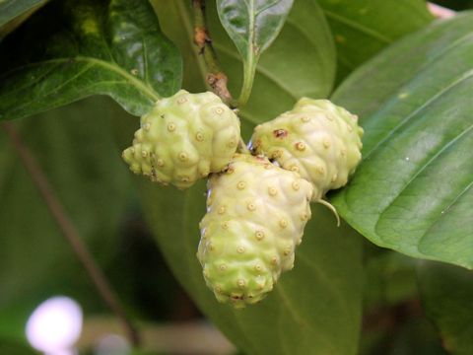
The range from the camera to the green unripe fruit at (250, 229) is 55.6cm.
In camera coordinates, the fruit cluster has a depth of 57.1cm.
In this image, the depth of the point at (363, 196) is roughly 61.4cm.
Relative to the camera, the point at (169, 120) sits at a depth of 57.2cm.
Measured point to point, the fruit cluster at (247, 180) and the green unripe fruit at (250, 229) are 2.5cm apart.
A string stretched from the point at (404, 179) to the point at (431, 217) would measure 3.1cm.
